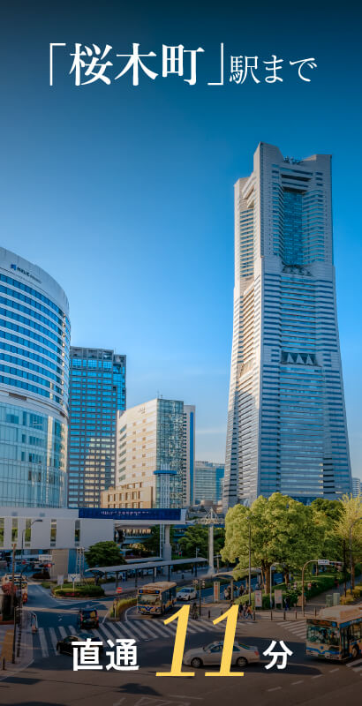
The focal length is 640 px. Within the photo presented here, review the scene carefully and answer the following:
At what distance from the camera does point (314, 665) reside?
3762 centimetres

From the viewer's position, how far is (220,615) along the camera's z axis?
6000 cm

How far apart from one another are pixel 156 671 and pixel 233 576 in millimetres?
35171

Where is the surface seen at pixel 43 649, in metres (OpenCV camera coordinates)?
(-9.57, 20.66, 44.38)

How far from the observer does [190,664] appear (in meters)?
38.0

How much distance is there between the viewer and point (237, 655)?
37750 millimetres

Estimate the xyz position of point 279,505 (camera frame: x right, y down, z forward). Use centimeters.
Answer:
(1133, 1753, 7325)

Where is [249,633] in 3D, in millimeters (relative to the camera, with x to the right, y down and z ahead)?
(5326, 21821, 49531)

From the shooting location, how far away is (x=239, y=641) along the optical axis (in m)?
45.9

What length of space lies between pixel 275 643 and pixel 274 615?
1795 cm

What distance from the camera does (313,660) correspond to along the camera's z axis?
1543 inches

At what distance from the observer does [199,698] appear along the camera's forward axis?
3073cm

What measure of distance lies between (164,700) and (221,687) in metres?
3.92

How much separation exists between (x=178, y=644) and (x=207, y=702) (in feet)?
16.3

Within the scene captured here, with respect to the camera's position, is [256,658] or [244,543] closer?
[256,658]

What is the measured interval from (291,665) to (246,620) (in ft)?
64.8

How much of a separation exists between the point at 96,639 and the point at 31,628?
34.7 ft

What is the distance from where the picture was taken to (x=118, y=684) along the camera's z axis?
33.7 m

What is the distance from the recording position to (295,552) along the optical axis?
7006 cm

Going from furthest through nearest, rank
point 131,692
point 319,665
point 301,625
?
point 301,625 → point 319,665 → point 131,692

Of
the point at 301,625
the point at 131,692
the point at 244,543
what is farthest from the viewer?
the point at 244,543

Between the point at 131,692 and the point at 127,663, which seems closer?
the point at 131,692
